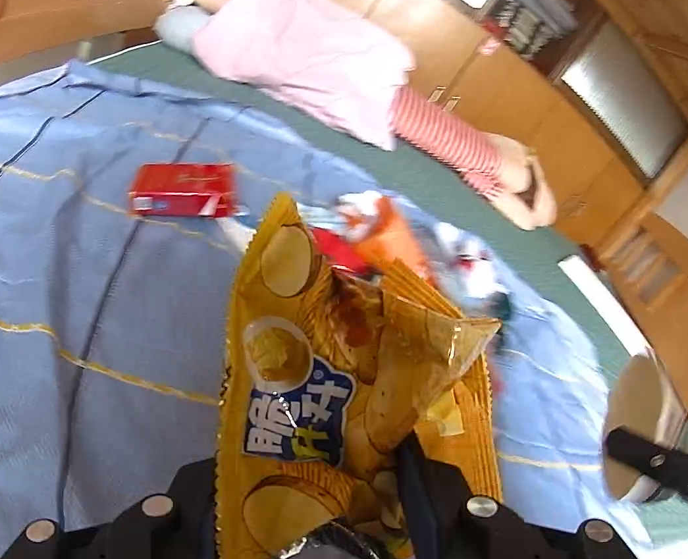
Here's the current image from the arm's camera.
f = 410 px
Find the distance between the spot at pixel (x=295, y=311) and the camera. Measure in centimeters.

8.9

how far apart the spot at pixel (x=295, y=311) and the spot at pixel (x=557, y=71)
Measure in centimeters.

169.2

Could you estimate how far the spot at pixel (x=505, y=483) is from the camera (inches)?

12.2

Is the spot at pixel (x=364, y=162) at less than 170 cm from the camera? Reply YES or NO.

YES

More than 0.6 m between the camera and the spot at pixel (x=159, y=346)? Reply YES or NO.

NO

